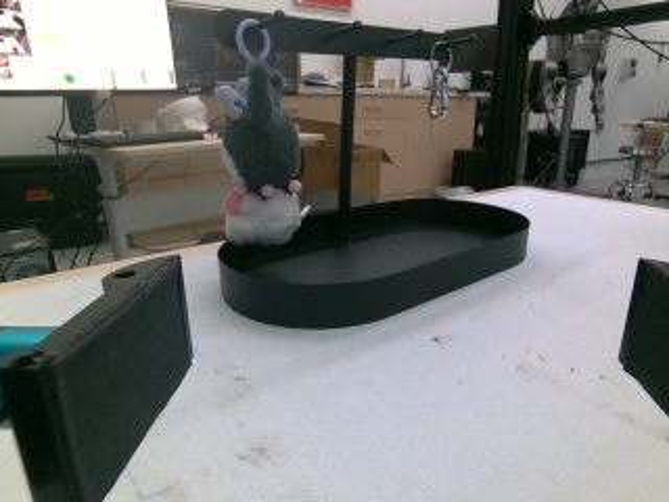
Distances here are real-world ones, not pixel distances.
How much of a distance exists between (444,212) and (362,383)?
0.311 metres

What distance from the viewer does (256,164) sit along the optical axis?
0.320 metres

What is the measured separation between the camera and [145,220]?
67.82 inches

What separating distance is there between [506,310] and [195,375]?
0.197 metres

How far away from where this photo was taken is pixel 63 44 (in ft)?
4.690

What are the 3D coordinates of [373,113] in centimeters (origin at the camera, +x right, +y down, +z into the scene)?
(26.6, -92.9, 305.5)

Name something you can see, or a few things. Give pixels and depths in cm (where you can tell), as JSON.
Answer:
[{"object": "metal clip", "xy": [437, 78]}, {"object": "plush", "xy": [262, 157], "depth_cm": 31.7}]

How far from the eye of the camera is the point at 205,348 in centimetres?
25.6

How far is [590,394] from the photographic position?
209 mm

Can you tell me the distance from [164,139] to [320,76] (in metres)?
1.517

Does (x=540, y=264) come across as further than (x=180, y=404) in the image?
Yes

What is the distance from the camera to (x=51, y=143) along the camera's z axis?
8.939 feet

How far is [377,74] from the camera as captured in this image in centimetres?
319.4

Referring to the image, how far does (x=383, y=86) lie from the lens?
3206 mm

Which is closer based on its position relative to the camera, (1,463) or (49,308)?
(1,463)

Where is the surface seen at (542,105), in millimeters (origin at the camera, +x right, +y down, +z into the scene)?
(1643, -1148, 3472)

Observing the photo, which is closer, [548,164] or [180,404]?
[180,404]

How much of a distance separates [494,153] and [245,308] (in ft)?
4.840
